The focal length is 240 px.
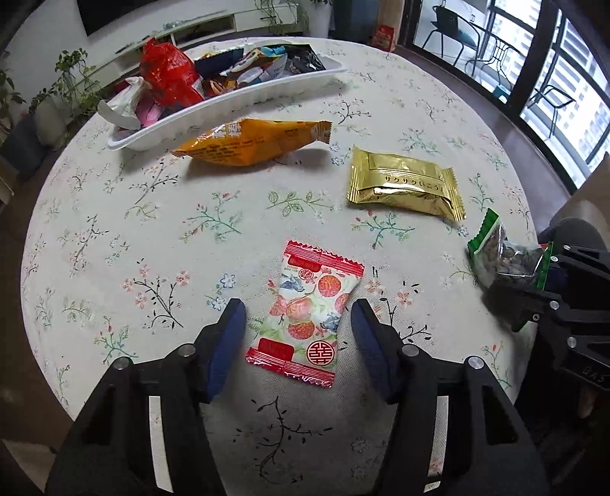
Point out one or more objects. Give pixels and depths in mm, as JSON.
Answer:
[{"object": "white tray", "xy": [236, 103], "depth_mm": 222}, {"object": "red-and-white fruit-print packet", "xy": [305, 313], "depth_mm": 140}, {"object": "gold packet", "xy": [408, 185], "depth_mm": 164}, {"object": "orange packet", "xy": [252, 147], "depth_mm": 181}]

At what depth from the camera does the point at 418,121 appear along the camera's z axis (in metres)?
0.224

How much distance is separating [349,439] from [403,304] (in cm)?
9.6

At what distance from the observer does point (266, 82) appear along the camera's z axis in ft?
0.679

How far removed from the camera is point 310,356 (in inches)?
5.10

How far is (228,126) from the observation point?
172 millimetres

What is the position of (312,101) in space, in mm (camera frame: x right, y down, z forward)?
(18, -169, 238)

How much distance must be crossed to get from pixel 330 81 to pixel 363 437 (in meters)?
0.374

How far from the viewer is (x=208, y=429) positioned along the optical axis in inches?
4.31

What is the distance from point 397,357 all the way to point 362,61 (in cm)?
41.8

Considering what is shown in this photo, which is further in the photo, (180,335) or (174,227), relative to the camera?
(174,227)

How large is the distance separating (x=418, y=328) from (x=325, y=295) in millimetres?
67

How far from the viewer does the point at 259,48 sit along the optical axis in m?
0.214

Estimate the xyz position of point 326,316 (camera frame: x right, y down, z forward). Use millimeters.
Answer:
(18, 43, 139)

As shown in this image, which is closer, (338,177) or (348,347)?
(348,347)

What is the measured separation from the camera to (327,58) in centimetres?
24.5

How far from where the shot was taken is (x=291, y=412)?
4.55 inches

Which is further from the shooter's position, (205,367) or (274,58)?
(274,58)
